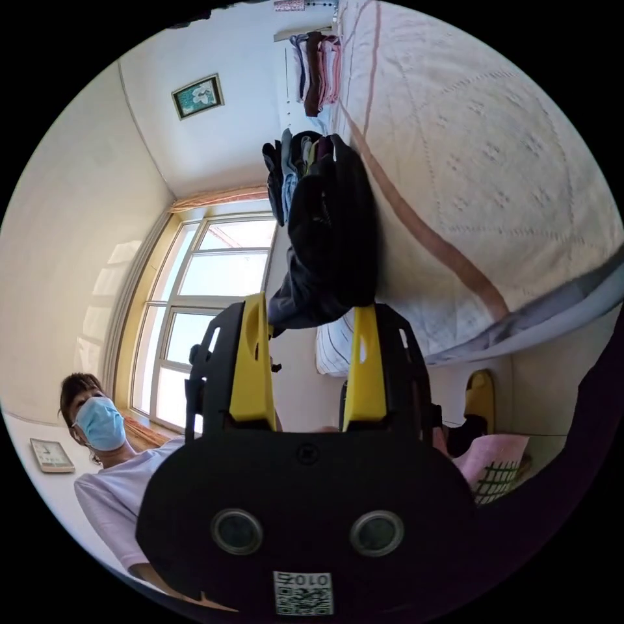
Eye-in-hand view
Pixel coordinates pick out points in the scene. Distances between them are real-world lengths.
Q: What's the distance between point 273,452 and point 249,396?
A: about 1.0 in
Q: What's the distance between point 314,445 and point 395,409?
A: about 1.3 in
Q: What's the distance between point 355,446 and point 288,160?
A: about 28.8 in
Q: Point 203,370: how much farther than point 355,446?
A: about 1.1 in
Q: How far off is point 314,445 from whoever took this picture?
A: about 1.8 in
